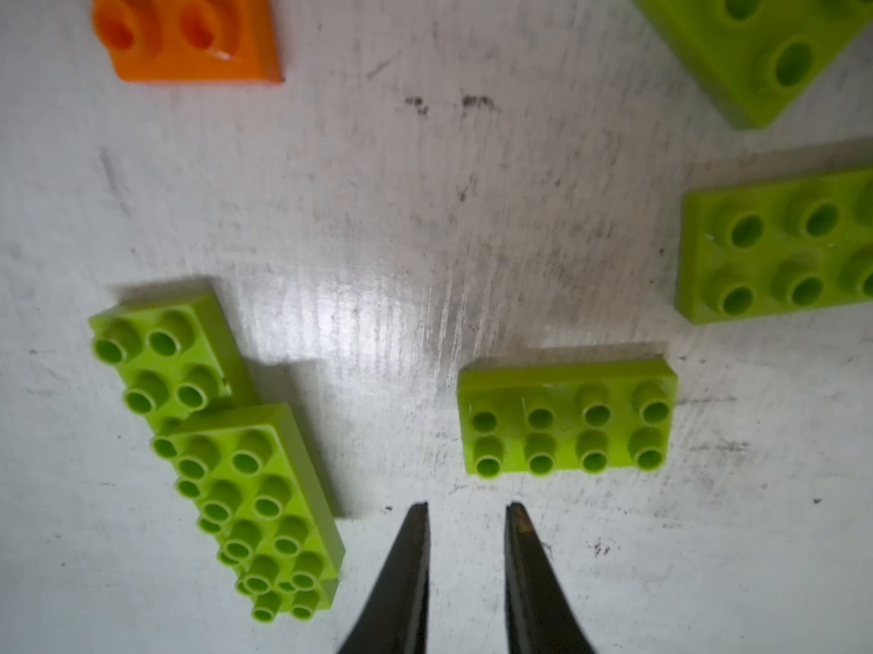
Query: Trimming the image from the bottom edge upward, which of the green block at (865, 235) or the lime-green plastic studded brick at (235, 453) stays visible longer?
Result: The green block.
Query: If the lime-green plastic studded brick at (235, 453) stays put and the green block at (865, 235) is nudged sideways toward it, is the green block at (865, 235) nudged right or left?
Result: Left.
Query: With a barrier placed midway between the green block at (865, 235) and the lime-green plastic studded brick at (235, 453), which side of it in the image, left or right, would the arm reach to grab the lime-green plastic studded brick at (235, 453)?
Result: Left.
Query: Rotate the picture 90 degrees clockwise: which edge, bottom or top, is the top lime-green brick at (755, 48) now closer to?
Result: Bottom.
